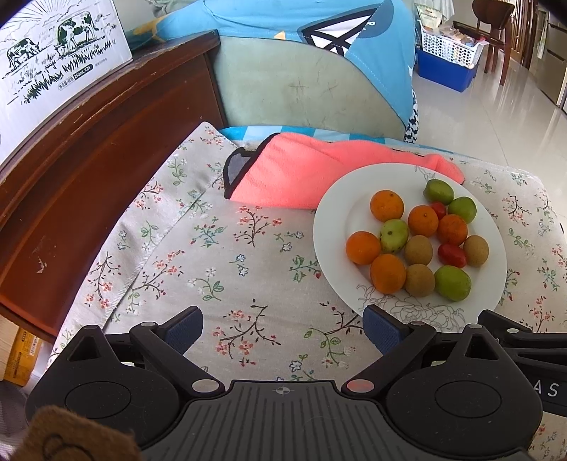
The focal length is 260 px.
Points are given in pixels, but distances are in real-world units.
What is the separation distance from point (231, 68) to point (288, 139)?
19.4 cm

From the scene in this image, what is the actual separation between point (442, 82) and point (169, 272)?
72.48 inches

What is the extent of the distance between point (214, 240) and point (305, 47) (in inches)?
11.68

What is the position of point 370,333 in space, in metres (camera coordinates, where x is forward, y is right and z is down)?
(0.126, 0.044, 0.045)

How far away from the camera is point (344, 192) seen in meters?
0.27

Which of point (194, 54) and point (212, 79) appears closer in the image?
point (194, 54)

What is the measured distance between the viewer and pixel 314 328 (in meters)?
0.21

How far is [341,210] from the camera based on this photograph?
0.854ft

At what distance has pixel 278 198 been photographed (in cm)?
28.3

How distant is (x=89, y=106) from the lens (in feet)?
0.61

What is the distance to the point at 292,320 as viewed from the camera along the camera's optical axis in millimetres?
215

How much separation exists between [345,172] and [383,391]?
266 mm

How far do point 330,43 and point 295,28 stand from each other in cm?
5.4

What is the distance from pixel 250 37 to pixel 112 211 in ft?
1.05

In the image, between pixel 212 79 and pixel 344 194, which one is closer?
pixel 344 194

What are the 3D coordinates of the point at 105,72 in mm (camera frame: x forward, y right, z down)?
(228, -232, -223)

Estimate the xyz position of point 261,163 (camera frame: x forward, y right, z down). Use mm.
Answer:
(291, -26, -93)

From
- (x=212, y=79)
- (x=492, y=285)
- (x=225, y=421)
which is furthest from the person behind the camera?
(x=212, y=79)

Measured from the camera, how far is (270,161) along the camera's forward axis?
295mm

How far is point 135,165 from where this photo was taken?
28.5cm

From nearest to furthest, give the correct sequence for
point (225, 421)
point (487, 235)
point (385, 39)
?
point (225, 421), point (487, 235), point (385, 39)

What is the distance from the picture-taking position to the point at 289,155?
302 millimetres

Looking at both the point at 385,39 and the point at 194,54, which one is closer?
the point at 385,39
